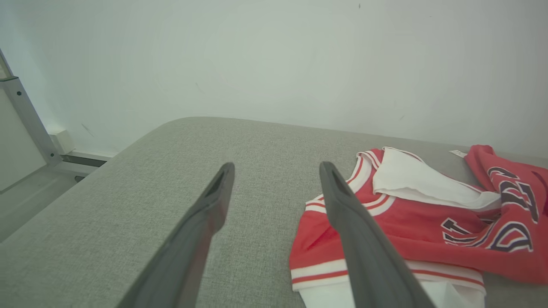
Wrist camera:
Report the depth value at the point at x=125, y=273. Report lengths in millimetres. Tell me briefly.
Estimated at 172 mm.
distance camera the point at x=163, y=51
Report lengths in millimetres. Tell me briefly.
Approximately 555 mm.
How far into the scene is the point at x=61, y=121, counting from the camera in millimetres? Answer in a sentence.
I'd say 705 mm.
